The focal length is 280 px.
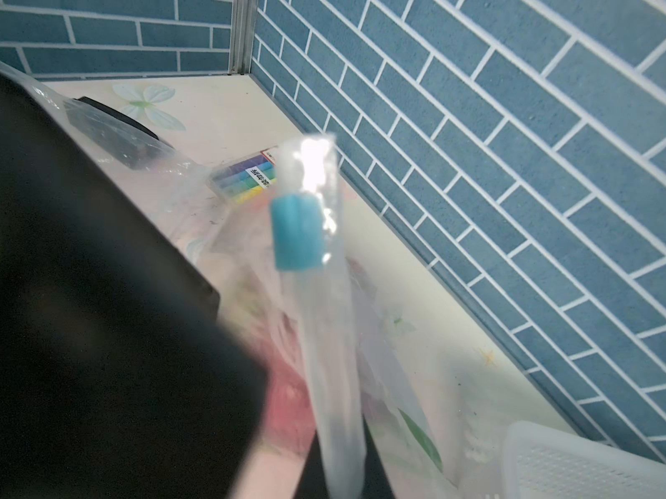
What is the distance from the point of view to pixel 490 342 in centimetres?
43.2

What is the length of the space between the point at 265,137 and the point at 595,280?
51.7 cm

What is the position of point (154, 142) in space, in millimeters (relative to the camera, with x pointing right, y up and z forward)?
(-240, 133, 381)

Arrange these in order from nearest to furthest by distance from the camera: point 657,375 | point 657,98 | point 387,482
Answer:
point 387,482 → point 657,98 → point 657,375

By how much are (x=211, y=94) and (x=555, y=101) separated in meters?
0.510

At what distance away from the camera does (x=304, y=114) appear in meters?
0.567

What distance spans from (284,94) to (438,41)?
0.322 metres

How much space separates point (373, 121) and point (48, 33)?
0.479 m

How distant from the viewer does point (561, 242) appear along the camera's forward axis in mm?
348

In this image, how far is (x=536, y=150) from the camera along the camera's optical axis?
0.331m

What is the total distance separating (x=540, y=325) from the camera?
0.401m

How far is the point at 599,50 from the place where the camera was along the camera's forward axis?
0.270 meters

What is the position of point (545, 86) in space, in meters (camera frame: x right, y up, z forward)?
(0.229, 0.164, 0.306)

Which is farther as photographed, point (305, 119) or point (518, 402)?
point (305, 119)

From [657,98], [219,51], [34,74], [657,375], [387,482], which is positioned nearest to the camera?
[387,482]

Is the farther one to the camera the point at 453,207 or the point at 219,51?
the point at 219,51

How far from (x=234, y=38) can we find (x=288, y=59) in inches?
5.11

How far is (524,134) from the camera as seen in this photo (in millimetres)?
333

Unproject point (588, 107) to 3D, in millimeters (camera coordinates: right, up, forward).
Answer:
(260, 135, 289)

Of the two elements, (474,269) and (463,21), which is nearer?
(463,21)

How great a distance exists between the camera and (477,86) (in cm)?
34.9

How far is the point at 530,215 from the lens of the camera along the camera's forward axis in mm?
361

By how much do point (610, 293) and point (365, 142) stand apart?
0.390 metres
